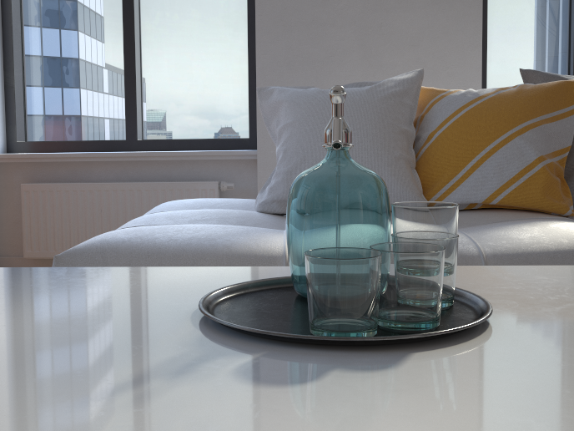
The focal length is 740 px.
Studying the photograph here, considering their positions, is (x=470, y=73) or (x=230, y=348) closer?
(x=230, y=348)

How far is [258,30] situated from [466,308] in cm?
263

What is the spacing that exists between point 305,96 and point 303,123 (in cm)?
11

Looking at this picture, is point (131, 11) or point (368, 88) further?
point (131, 11)

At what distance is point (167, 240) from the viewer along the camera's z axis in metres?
1.63

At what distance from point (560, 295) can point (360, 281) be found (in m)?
0.36

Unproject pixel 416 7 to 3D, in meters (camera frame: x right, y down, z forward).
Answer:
(0.57, -0.92, 3.29)

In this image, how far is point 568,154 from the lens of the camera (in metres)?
2.21

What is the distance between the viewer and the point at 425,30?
130 inches

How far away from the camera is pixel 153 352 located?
2.28 ft

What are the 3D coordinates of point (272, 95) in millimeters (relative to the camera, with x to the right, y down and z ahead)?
(-48, -393, 2419)

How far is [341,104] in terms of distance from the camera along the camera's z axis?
92 cm

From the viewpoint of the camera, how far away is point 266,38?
331 centimetres

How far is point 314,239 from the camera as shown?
0.88m

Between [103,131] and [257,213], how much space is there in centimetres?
193

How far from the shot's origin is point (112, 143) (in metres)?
3.70

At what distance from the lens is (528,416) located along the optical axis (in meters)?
0.54

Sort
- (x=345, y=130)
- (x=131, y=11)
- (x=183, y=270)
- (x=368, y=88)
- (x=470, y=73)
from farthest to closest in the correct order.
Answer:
(x=131, y=11)
(x=470, y=73)
(x=368, y=88)
(x=183, y=270)
(x=345, y=130)

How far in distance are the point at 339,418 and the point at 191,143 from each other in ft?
10.6

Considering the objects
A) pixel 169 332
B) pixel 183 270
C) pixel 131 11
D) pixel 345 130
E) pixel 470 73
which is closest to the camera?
pixel 169 332

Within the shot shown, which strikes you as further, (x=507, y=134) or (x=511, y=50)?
(x=511, y=50)

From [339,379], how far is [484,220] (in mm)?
1462

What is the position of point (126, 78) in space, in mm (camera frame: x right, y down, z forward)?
(-807, -690, 3663)
